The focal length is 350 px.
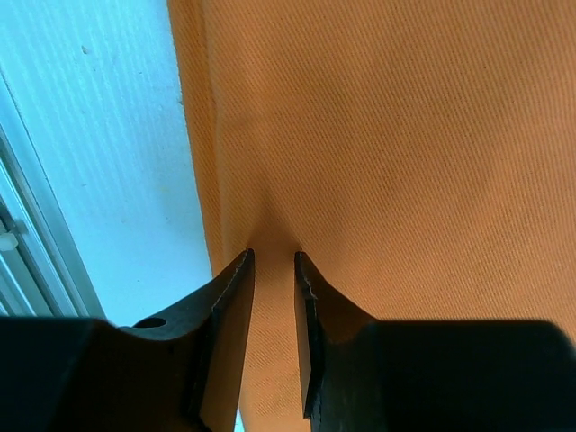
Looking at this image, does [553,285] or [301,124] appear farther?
[553,285]

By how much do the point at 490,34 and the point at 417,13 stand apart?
0.024 metres

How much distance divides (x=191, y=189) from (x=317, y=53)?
0.075 meters

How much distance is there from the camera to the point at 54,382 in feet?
0.102

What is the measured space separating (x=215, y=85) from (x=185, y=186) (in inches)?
1.88

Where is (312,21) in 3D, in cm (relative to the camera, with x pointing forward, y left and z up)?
(11.1, -0.8, 6.3)

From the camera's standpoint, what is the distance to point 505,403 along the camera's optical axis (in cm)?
2.9

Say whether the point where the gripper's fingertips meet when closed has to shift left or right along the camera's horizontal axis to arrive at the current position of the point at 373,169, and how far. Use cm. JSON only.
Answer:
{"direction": "right", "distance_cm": 3.9}

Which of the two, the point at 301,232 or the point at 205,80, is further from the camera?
the point at 301,232

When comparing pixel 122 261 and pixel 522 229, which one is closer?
pixel 522 229

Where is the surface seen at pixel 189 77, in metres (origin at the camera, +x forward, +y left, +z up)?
(0.124, 0.035, 0.051)

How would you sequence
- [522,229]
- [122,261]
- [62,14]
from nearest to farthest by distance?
[62,14] < [522,229] < [122,261]

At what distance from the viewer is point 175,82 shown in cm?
12.9

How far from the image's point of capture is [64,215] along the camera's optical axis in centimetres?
16.4

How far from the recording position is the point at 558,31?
107 mm

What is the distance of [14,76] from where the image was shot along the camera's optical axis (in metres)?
0.132

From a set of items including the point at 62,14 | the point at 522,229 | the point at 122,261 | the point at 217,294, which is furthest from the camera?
the point at 122,261

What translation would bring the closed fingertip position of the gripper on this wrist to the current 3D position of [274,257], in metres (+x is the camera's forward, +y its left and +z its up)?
(0.007, 0.000, 0.000)

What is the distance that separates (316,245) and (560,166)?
0.097m

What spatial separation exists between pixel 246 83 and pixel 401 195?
0.072 meters

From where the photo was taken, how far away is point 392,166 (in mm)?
132

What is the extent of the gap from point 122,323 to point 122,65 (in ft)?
0.461

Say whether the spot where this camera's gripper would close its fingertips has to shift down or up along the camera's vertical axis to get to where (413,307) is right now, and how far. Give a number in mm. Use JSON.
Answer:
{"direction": "down", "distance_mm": 24}

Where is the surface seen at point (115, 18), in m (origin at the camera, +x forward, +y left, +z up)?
(0.119, 0.059, 0.069)

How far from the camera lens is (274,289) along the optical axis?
16.6cm

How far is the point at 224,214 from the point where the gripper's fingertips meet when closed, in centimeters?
2.8

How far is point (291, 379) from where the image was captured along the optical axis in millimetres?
205
